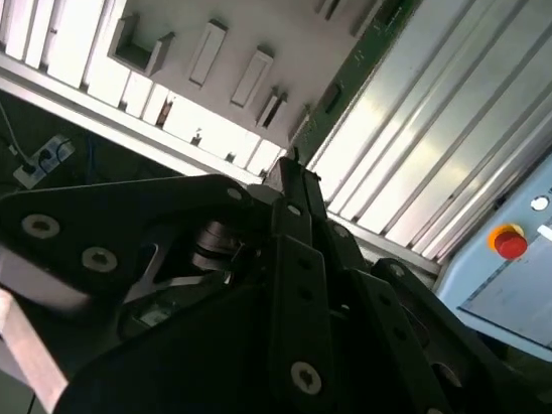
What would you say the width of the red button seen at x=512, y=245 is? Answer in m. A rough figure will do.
roughly 0.03 meters
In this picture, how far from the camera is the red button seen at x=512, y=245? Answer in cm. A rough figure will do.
roughly 41 centimeters
